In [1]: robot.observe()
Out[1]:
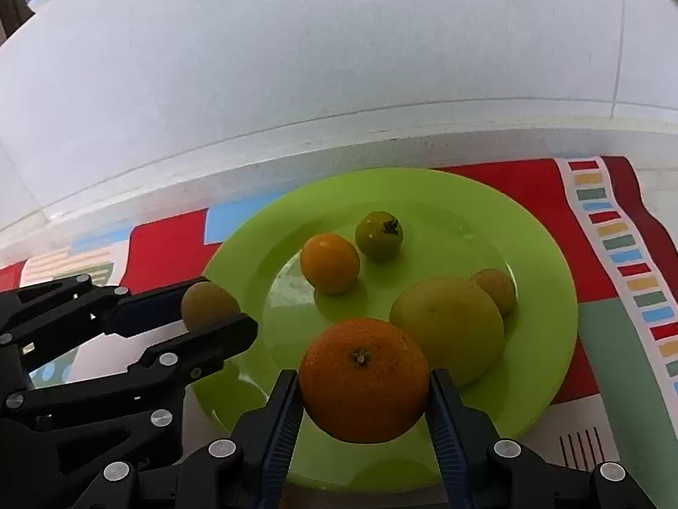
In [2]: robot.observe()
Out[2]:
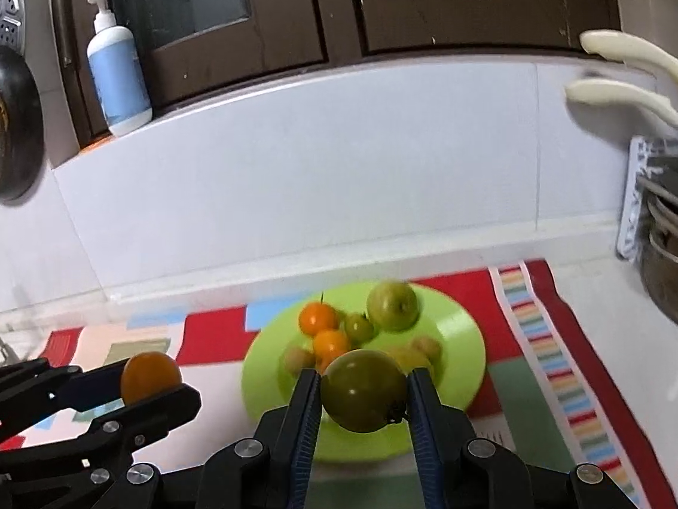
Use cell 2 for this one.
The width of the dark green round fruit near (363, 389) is 3 cm.
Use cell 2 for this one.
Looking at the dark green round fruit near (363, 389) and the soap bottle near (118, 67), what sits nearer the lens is the dark green round fruit.
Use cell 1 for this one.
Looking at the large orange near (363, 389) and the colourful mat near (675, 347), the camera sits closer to the large orange.
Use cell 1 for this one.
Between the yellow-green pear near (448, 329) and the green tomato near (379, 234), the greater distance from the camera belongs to the green tomato.
